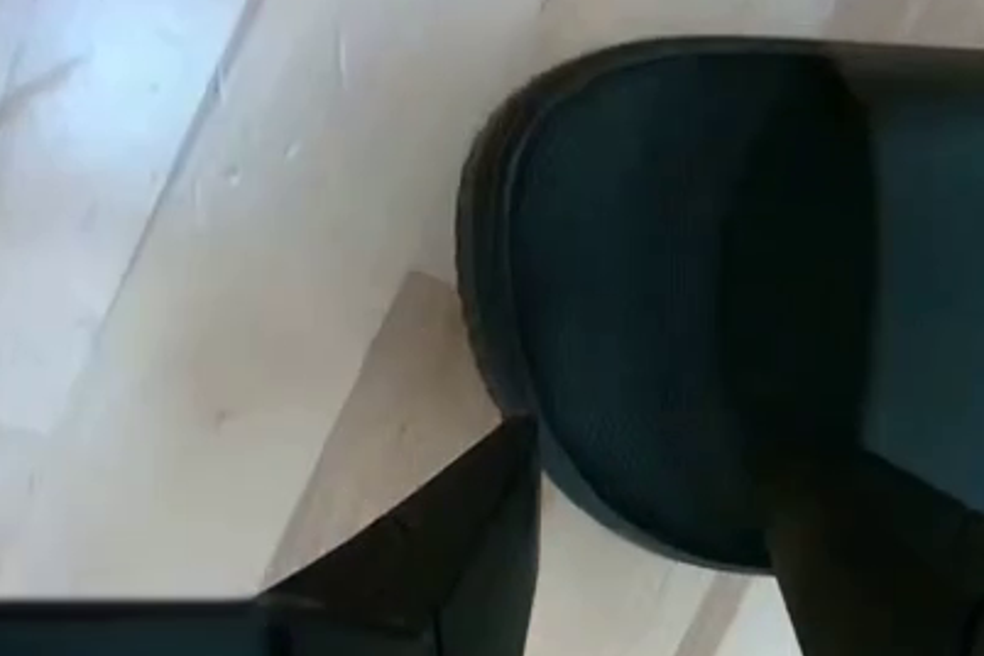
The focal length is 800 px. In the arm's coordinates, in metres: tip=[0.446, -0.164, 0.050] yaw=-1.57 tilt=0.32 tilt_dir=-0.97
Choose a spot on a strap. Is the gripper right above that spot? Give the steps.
Strap: pixel (640, 485)
Where the gripper would land: (605, 400)
Offset right in the picture ≈ 0.006 m
Offset up in the picture ≈ -0.015 m
Picture right, in the arm's axes = (cos(yaw), sin(yaw)) = (cos(-1.57), sin(-1.57)) = (0.001, -1.000)
Picture up, in the arm's axes = (-sin(yaw), cos(yaw)) = (1.000, 0.001)
Move = offset right × picture right + offset up × picture up = 0.006 × (0.001, -1.000) + (-0.015) × (1.000, 0.001) = (-0.015, -0.006) m
Goal = tip + move = (0.446, -0.164) + (-0.015, -0.006) = (0.431, -0.170) m
Length of the move = √((-0.015)² + (-0.006)²) = 0.016 m
Lined up (within 0.02 m)? 0.016 < 0.02, so yes
